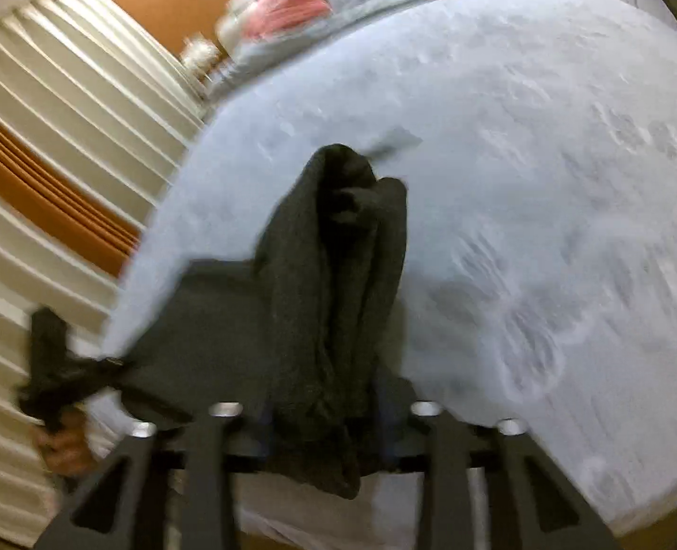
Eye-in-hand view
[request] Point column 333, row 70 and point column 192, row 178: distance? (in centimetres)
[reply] Approx. 44.3 centimetres
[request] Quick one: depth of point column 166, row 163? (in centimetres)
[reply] Approx. 142.4 centimetres
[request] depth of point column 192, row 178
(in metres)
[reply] Approx. 0.659 metres
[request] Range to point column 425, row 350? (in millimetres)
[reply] Approx. 177 millimetres
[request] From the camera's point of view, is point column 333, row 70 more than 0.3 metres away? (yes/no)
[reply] Yes
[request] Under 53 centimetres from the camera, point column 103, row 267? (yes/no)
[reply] No
